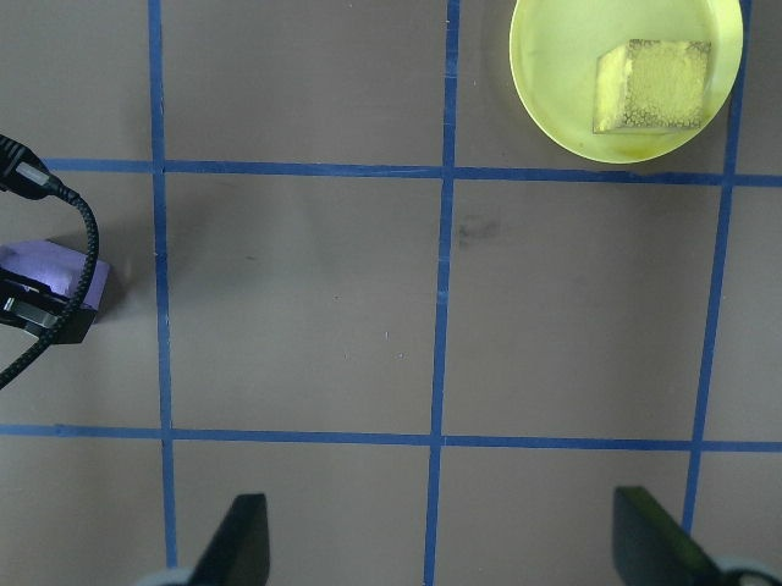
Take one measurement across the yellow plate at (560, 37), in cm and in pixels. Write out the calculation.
Physical span ≈ 17.3 cm
Opposite edges: (515, 81), (733, 81)
Span in pixels = 733 - 515 = 218 px
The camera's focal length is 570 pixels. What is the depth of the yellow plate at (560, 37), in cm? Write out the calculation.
Distance = focal length * physical span / span in pixels = 570 * 17.3 / 218 = 45.2 cm
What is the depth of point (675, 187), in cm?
47.9
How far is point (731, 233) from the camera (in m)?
0.485
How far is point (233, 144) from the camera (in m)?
0.473
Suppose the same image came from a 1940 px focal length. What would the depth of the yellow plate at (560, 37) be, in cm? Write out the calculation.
Distance = focal length * physical span / span in pixels = 1940 * 17.3 / 218 = 154.0 cm
